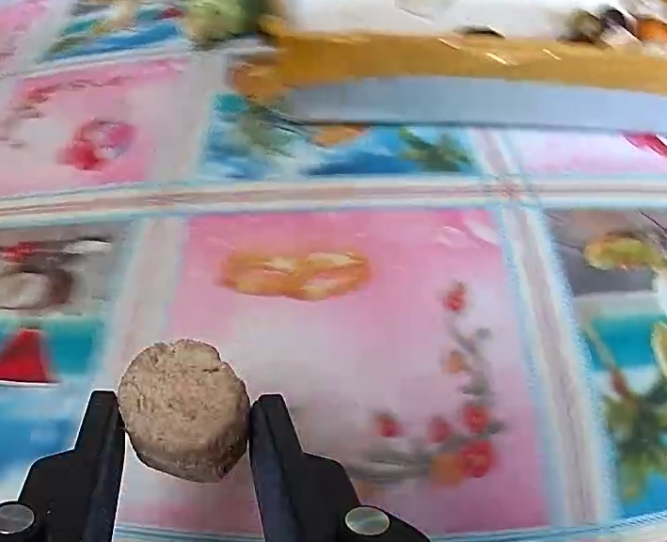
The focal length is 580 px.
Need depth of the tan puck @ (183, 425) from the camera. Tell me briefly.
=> Around 0.103 m.
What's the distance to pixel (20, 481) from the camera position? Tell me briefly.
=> Estimated at 0.153 m.
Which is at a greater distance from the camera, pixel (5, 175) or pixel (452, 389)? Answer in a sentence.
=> Pixel (5, 175), it's more distant.
